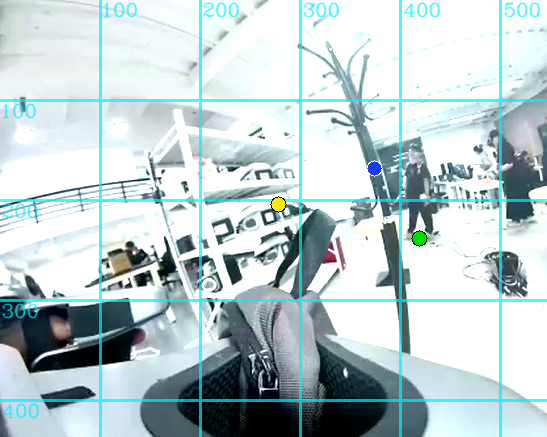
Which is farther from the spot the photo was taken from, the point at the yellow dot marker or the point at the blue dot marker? The point at the yellow dot marker is the more distant one.
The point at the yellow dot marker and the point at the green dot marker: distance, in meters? About 2.73 m, straight-line.
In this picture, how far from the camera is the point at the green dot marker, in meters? Somewhere near 3.03 m.
